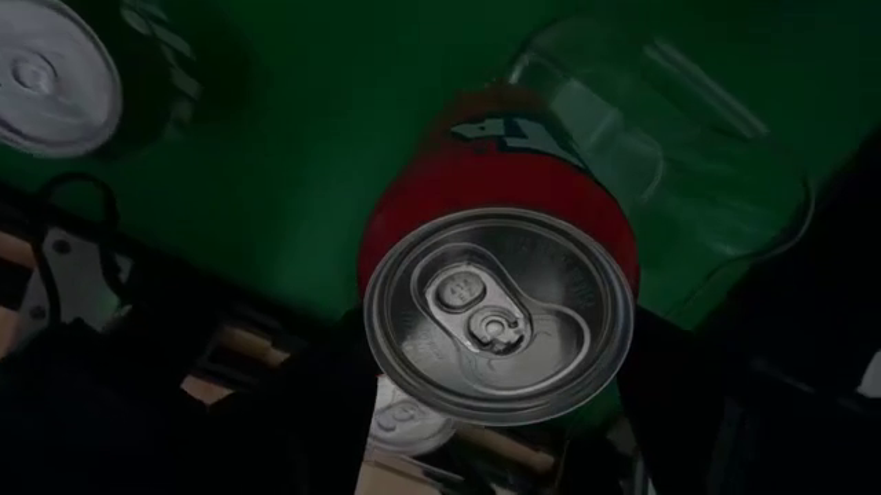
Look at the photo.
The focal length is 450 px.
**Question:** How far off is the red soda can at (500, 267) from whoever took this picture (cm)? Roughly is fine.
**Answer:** Looking through the camera, the red soda can at (500, 267) is about 9 cm away.

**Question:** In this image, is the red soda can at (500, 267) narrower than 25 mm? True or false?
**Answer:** False.

